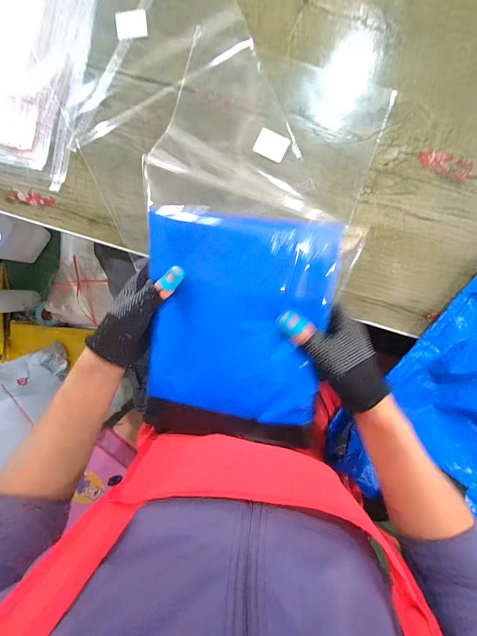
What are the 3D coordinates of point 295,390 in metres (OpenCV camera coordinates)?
(0.058, 0.075, 0.282)

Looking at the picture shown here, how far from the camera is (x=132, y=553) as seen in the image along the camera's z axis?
171 mm

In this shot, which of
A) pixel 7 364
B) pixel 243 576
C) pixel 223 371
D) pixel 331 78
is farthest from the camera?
pixel 7 364

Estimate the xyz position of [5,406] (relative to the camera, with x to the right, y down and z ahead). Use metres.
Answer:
(-0.569, 0.217, 0.665)

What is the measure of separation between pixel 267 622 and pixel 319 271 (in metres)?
0.257

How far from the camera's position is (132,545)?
0.175m

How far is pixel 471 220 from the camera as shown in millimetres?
341

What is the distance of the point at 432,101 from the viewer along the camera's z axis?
1.094 ft

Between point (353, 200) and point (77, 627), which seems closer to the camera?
point (77, 627)

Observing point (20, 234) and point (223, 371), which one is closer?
point (223, 371)

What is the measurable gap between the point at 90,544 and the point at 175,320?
7.61 inches

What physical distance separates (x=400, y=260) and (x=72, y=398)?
1.389ft

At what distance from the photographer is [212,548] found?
0.183 meters

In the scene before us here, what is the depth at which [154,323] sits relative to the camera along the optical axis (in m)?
0.299

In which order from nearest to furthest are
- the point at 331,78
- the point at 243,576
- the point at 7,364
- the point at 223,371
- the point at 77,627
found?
the point at 77,627, the point at 243,576, the point at 223,371, the point at 331,78, the point at 7,364

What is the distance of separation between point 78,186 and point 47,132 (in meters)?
0.077

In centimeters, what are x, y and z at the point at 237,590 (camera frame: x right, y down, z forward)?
(-0.1, 16.3, 16.3)

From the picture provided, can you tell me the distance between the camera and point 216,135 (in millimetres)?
350

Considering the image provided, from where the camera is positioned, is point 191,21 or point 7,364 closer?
point 191,21

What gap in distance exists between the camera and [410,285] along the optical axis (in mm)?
354

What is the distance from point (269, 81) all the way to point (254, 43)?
47 millimetres

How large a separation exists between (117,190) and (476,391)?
55.3cm

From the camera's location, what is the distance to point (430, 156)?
0.337 metres
